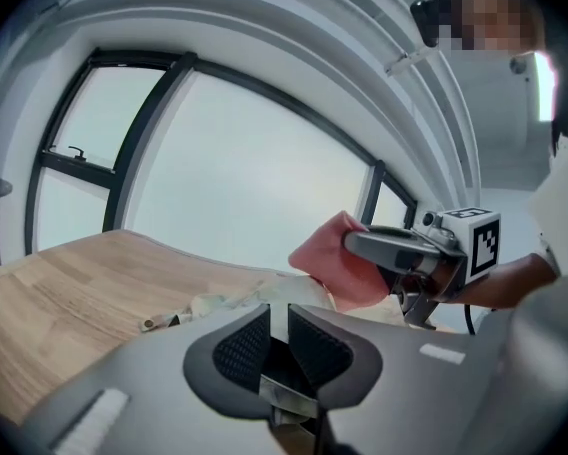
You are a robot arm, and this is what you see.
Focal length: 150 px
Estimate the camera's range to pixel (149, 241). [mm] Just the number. 422
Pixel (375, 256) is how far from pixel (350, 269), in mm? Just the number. 44
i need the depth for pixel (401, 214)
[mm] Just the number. 1445
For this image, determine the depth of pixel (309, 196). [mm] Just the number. 1026
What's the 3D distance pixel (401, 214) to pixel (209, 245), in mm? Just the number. 1864
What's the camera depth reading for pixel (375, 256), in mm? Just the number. 147
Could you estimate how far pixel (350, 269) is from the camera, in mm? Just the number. 183
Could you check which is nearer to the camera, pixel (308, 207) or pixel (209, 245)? pixel (209, 245)
